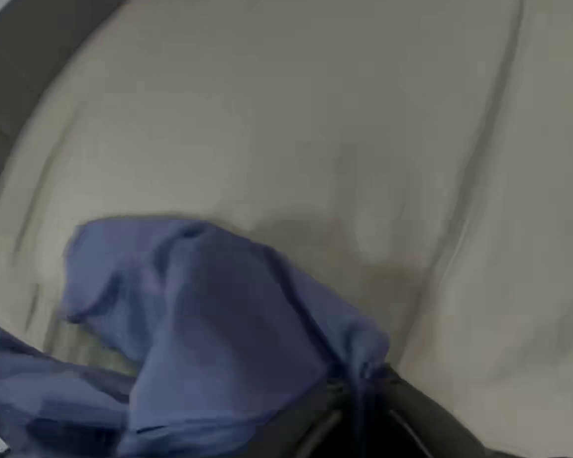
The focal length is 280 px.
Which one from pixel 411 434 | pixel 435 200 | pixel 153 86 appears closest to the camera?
pixel 411 434

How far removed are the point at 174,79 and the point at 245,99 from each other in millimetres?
112

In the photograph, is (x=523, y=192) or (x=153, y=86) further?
(x=153, y=86)

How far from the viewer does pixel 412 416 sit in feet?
0.198

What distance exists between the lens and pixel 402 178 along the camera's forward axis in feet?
0.459

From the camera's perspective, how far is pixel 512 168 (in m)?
0.122

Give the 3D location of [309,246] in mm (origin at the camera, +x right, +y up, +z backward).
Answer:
(12, -9, -144)

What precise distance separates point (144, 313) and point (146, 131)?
158 mm

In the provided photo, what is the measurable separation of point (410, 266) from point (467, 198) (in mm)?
49

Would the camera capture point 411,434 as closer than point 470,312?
Yes

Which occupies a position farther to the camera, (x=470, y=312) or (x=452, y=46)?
(x=452, y=46)

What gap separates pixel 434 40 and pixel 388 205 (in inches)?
6.25

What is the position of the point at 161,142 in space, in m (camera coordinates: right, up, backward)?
(-0.106, 0.070, -0.216)

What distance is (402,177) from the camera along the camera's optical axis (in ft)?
0.461

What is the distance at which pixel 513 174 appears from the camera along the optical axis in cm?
12.0

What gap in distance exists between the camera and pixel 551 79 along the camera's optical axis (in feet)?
0.432

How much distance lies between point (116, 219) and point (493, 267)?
0.838ft

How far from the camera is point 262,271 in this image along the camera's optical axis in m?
0.146

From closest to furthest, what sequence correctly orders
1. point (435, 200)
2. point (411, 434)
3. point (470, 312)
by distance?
point (411, 434) < point (470, 312) < point (435, 200)

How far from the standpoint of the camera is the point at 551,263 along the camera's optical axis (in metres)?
0.098

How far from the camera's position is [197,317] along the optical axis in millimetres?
136

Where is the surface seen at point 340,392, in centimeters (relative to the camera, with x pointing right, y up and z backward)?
(1.5, -5.3, -8.1)

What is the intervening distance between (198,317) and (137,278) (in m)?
0.063
